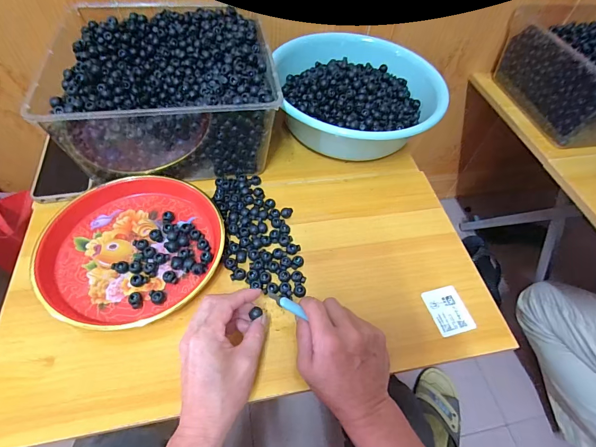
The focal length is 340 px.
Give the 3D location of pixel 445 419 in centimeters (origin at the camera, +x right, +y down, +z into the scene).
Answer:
(31.9, 42.2, 72.3)

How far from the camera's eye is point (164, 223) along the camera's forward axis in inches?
17.81

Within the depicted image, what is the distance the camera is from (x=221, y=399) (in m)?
0.299

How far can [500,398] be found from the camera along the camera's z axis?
2.612 feet

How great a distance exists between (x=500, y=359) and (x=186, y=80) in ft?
3.049

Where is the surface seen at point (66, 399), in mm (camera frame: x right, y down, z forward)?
(-237, 180, 343)

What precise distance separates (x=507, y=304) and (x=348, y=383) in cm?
81.3

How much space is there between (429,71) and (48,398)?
65.3 cm

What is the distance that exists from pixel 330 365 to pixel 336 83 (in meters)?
0.410

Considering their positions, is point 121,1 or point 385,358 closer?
point 385,358

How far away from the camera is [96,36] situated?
0.495m

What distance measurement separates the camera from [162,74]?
512 mm

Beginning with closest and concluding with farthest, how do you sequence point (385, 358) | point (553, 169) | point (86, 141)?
point (385, 358) < point (86, 141) < point (553, 169)

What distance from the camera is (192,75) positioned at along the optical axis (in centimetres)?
50.4

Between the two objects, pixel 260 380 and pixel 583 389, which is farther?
pixel 583 389

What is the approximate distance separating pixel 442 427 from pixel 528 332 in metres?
0.281

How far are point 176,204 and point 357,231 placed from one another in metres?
0.262

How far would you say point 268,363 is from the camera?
379mm

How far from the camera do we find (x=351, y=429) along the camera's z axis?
1.077ft

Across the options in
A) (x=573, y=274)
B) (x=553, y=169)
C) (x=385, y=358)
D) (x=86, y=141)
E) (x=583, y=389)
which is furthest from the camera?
(x=573, y=274)

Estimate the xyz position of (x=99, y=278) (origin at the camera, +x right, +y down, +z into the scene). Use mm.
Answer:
(-242, 68, 410)

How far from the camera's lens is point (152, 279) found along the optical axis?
0.412 m
